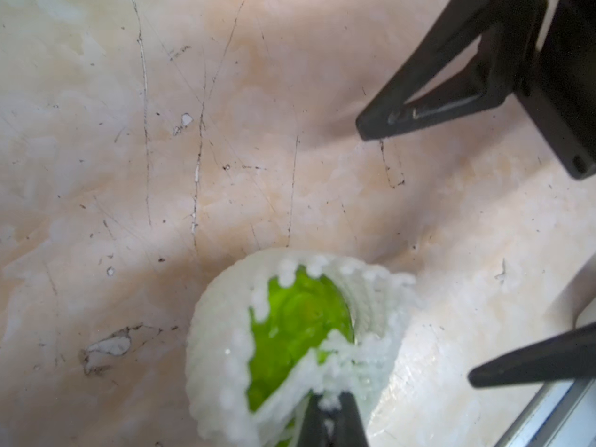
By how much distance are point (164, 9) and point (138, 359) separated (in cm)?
19.7

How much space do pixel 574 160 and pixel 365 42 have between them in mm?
170

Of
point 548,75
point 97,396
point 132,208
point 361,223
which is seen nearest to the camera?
point 548,75

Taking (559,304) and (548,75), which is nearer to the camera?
(548,75)

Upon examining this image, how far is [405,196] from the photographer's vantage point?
207 millimetres

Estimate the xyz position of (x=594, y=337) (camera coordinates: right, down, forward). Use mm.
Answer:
(76, 27, 73)

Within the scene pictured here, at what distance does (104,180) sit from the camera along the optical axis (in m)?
0.176

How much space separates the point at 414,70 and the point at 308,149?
0.095 meters

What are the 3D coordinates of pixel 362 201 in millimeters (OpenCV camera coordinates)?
(43, -13, 201)

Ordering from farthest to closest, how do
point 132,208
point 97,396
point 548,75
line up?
1. point 132,208
2. point 97,396
3. point 548,75

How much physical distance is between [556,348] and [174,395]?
153 mm

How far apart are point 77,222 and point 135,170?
0.118 ft

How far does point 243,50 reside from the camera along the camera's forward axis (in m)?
0.218

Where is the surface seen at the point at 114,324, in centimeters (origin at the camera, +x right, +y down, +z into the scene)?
(-8.5, 4.5, 15.7)

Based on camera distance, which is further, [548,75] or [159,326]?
[159,326]

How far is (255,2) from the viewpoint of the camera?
0.232m

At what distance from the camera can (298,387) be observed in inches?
3.44

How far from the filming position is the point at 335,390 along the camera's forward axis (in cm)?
8.8

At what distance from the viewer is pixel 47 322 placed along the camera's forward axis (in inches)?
6.02

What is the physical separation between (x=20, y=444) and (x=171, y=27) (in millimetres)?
215

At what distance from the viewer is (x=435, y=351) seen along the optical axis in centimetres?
17.9

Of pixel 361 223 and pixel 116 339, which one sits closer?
pixel 116 339

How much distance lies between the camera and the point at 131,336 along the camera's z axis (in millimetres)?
157
